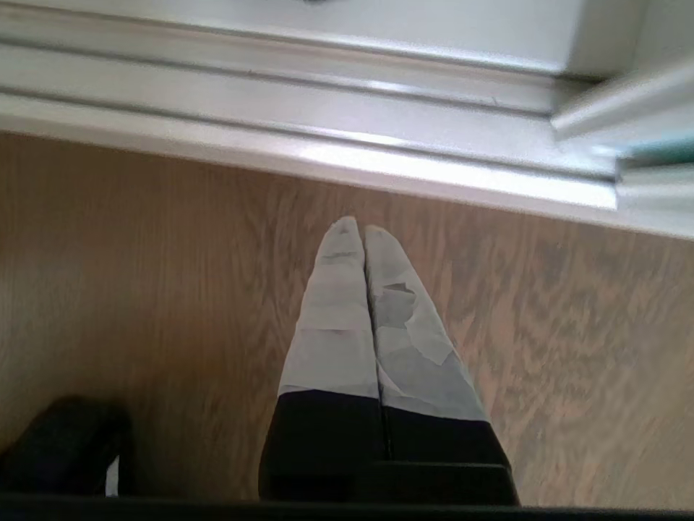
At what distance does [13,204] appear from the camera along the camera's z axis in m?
0.471

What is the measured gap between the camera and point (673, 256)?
1.458ft

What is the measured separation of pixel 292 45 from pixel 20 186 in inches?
12.91

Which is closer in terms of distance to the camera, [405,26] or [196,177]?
[405,26]

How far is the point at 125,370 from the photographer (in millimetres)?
489

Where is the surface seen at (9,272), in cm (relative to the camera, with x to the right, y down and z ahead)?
(-36.5, 1.3, 48.1)

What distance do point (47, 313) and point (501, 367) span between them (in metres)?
0.478

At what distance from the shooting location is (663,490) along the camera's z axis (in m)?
0.475

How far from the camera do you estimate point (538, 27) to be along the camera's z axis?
352 mm

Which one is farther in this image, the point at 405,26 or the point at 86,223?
the point at 86,223

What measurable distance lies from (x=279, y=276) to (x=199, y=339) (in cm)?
11.0

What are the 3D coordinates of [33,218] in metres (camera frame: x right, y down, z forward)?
(-0.331, -0.044, 0.472)

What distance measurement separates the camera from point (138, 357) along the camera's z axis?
486mm

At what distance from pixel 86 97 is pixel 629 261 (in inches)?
19.93

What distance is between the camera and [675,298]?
1.474ft

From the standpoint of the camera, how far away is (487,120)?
1.212 feet

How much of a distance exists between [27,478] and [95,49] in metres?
0.355

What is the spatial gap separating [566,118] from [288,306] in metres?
0.291

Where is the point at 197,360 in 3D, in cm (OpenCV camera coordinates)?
(-15.7, 10.6, 48.4)

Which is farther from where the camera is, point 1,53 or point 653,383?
point 653,383

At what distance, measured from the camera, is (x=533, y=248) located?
1.481 ft
